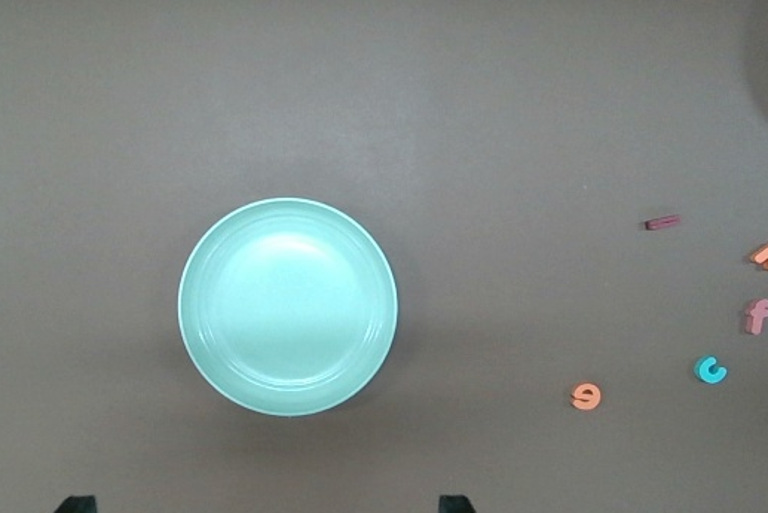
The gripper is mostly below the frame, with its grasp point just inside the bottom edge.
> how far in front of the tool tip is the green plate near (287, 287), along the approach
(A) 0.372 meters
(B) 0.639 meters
A
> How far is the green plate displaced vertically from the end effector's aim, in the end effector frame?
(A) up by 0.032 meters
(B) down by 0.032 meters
A
